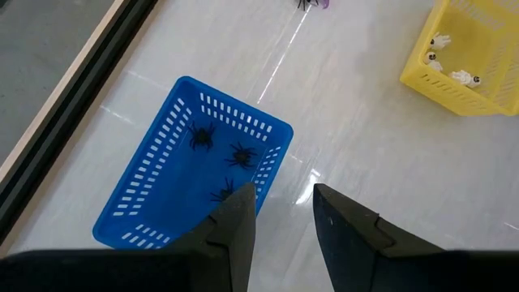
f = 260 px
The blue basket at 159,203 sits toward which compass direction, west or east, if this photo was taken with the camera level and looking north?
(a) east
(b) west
b
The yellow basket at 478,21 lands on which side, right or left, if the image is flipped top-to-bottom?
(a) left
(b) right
b
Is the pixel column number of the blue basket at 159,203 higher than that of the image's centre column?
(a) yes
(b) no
b
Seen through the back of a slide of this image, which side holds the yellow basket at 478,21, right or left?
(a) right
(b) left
b
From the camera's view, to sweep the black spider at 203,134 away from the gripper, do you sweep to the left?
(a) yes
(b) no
a
